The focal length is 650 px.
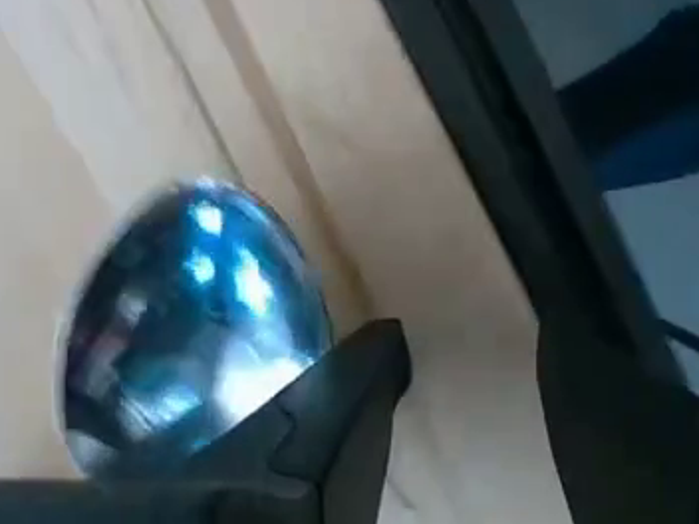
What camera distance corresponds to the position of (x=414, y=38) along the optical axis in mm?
99

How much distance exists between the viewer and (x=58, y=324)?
10.6 cm

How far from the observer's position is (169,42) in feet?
0.325

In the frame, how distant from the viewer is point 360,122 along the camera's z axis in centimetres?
10.2

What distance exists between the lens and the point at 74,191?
0.102 meters

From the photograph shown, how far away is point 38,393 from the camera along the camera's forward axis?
0.353 ft

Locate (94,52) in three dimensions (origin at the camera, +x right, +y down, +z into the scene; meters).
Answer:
(-0.038, -0.032, 0.099)

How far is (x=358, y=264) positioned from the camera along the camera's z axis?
10.8 centimetres

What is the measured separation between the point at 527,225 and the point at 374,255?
0.026 metres

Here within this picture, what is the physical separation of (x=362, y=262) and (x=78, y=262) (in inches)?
1.77

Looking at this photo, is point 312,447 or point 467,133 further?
point 467,133

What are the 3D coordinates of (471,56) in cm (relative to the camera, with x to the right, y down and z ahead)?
(1.9, -3.2, 9.9)

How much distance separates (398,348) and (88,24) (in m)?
0.067

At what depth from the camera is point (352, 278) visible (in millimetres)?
108

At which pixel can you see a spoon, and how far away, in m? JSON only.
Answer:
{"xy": [181, 328], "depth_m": 0.104}

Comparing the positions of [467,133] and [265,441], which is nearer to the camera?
[265,441]
